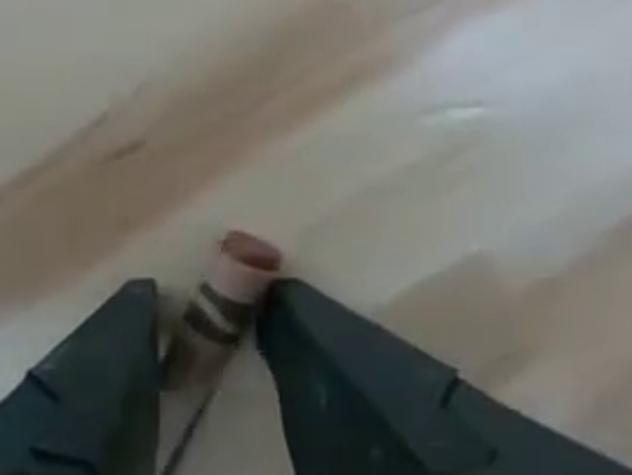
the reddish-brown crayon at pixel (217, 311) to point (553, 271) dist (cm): 5
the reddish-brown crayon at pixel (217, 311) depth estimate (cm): 11
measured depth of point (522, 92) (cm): 11
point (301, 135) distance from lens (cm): 11
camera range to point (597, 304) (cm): 12
